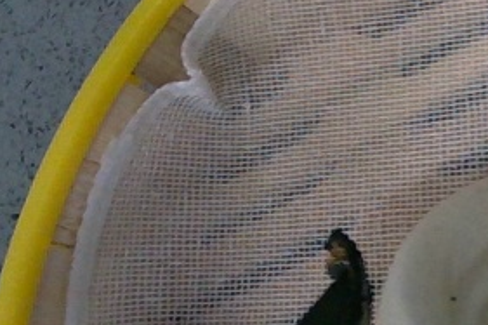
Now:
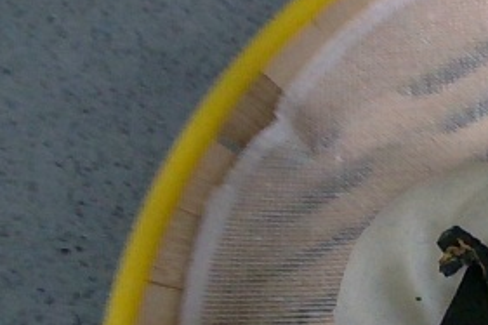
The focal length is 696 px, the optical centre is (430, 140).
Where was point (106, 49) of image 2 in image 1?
[62, 1]
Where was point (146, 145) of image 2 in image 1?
hidden
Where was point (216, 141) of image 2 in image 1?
[131, 83]
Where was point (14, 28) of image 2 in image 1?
out of view
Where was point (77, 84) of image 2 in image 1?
[32, 39]
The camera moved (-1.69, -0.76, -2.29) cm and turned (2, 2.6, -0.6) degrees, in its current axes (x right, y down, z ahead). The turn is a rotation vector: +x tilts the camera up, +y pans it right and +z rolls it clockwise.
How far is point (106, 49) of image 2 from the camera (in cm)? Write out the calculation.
In image 1: (62, 1)
Lens distortion: small
With the camera's turn undone = (62, 1) rotated by (-2, -2.6, 0.6) degrees = (25, 19)
Shift in x = 25 - 106 = -81 px
Pixels from centre = 25 - 430 = -405 px
Depth = (focal length * move right - pixels from centre * move ahead) / shift = (696 * (-1.69) - (-405) * (-2.29)) / (-81) = (-1176.24 - 927.45) / (-81) = -2103.69 / (-81) = 26.0 cm
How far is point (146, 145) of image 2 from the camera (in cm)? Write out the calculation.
In image 1: hidden, so can't triangulate
Depth ~ 23.9 cm
